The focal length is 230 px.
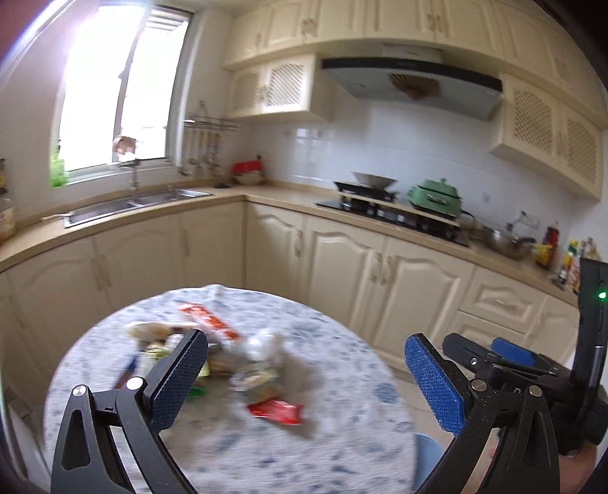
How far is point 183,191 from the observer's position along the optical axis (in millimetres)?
1206

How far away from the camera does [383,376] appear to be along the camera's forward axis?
30.4 centimetres

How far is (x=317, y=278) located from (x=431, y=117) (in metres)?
1.19

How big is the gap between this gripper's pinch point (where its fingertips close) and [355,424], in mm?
181

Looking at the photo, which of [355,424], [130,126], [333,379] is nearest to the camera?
[355,424]

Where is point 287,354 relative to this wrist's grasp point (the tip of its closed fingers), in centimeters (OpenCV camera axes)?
(-2.8, 8.6, 19.9)

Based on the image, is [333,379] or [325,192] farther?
[325,192]

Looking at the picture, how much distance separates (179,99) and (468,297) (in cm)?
206.1

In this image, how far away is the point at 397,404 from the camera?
25.7cm

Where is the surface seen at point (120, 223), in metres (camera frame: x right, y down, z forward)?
(-0.721, -0.179, 0.714)

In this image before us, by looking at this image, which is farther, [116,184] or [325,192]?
[325,192]

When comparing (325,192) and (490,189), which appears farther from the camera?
(325,192)

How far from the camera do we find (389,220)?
3.396ft

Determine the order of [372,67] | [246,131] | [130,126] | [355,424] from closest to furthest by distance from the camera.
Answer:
[355,424] < [372,67] < [130,126] < [246,131]

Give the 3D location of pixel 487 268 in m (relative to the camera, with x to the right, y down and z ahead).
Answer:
(0.749, -0.006, 0.809)

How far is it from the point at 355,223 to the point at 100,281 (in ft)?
3.65

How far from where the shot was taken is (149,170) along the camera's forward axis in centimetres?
117.2

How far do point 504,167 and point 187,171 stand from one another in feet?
6.63

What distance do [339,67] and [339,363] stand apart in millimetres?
1302

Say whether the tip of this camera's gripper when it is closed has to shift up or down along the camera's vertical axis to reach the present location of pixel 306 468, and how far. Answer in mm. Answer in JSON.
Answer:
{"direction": "down", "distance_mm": 157}

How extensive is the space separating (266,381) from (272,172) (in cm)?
176.4

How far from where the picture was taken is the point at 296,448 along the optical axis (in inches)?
7.76

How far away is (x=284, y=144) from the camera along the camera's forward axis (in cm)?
165.0

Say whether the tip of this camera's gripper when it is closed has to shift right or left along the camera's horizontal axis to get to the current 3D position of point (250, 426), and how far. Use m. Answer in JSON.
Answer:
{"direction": "left", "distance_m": 0.061}

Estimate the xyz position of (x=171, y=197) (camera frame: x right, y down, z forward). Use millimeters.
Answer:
(-704, -376, 1071)

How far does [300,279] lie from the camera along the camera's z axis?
4.237ft

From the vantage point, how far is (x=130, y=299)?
83.8cm
